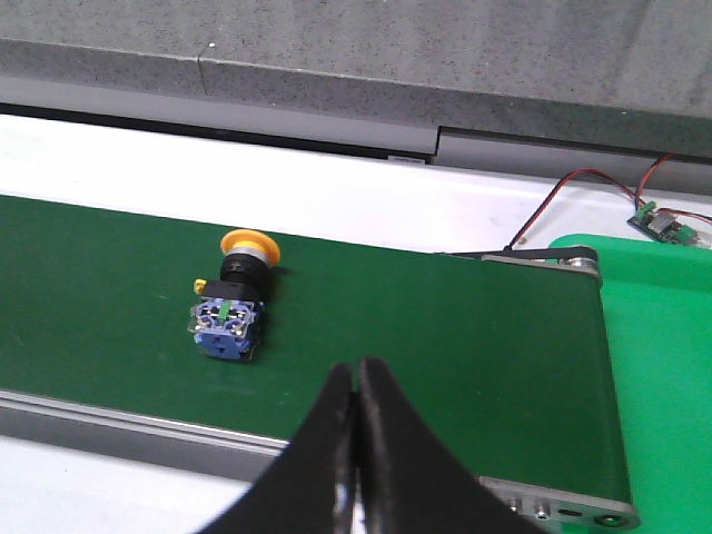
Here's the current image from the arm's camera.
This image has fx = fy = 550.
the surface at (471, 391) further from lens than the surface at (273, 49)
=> no
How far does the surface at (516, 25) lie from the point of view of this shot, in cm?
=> 56.4 cm
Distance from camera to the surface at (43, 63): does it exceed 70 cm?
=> no
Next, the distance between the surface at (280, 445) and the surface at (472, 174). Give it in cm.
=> 35.0 cm
